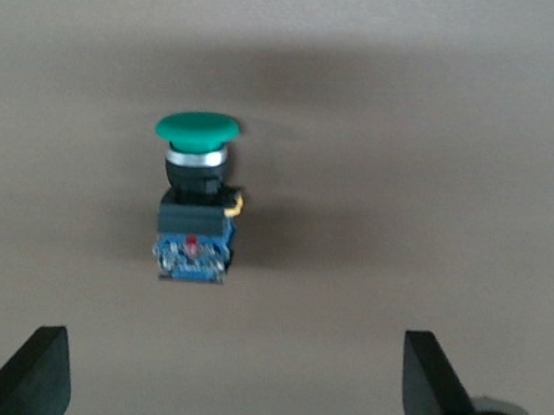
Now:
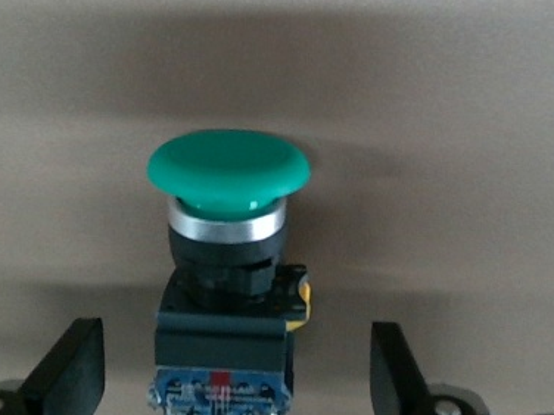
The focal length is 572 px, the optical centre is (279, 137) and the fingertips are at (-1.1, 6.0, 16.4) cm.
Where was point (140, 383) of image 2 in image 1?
[147, 250]
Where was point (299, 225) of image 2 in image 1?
[239, 164]
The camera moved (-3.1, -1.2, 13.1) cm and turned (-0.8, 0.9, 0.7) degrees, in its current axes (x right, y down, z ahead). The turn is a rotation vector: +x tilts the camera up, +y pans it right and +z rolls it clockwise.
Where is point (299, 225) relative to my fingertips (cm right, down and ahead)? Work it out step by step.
Same point in image 1: (239, 164)
Lens distortion: small
With the camera's turn undone = (239, 164) rotated by (0.8, -0.9, -0.7) degrees = (230, 157)
Disparity in x = 230 - 299 = -69 px
Pixels from centre = 230 - 279 = -49 px
Depth = (focal length * move right - pixels from centre * move ahead) / disparity = (572 * (-3.1) - (-49) * 13.1) / (-69) = (-1773.2 - (-641.9)) / (-69) = -1131.3 / (-69) = 16.4 cm
Right of the camera = (x - centre x) * depth / focal length = (299 - 279) * 16.4 / 572 = 0.6 cm
Down from the camera = (y - centre y) * depth / focal length = (225 - 137) * 16.4 / 572 = 2.5 cm
From the fingertips = (right, down, depth) - fingertips = (0.6, 2.5, 16.4) - (-1.1, 6.0, 16.4) = (1.7, -3.5, 0.0) cm
Between the fingers? no
